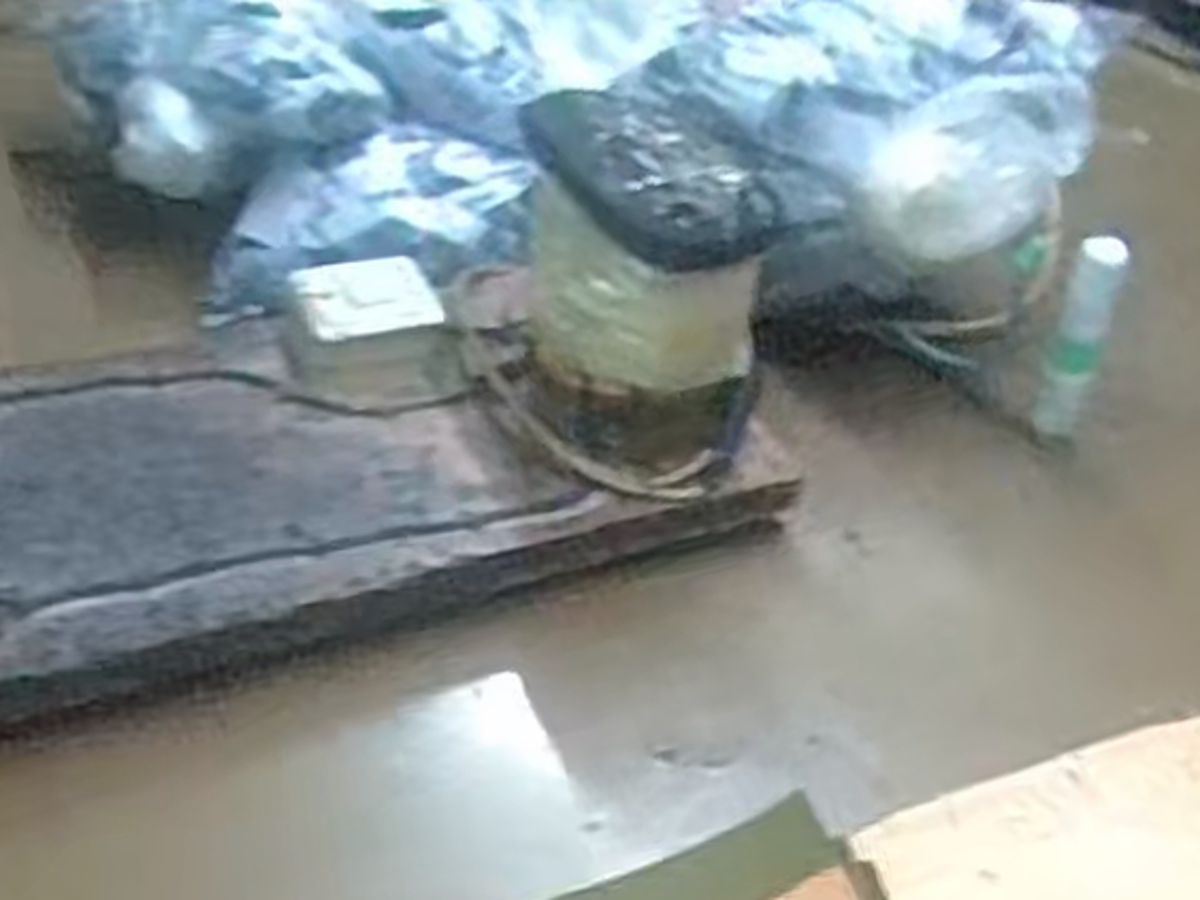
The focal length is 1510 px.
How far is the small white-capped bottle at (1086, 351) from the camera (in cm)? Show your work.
Opposite edges: (1110, 235), (1048, 442)
Actual size ≈ 8.0 cm
Apparent size = √((1110 - 1048)² + (442 - 235)²) = 216 px
Distance = focal length × actual size / apparent size = 1510 × 8.0 / 216 = 55.9 cm
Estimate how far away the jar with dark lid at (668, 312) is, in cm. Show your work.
Opposite edges: (653, 105), (660, 484)
Actual size ≈ 12.6 cm
Apparent size = √((660 - 653)² + (484 - 105)²) = 379 px
Distance = focal length × actual size / apparent size = 1510 × 12.6 / 379 = 50.2 cm
